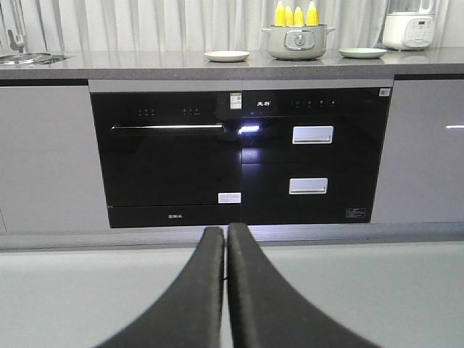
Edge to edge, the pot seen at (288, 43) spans 12.6 cm.
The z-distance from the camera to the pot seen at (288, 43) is 142.5 cm.
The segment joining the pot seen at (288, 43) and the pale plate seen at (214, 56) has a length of 29.9 cm.
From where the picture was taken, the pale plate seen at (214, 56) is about 146.0 cm away.
